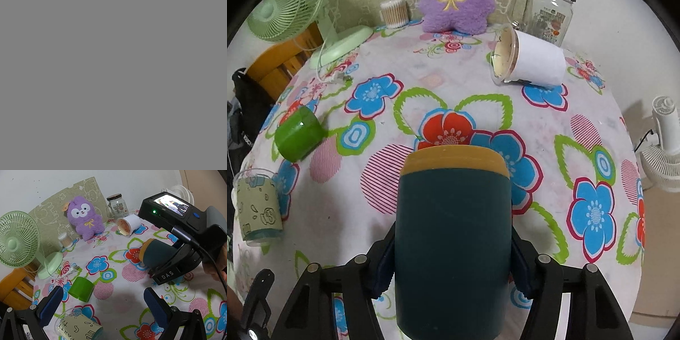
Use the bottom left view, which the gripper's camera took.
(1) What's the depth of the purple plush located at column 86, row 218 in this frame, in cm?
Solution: 39.9cm
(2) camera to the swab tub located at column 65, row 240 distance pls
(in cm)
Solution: 45.8cm
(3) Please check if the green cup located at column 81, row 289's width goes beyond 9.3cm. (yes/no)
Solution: no
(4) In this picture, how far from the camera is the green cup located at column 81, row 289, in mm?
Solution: 205mm
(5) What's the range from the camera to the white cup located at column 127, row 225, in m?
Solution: 0.322m
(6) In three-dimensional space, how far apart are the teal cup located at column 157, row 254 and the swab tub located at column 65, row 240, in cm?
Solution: 41.9cm
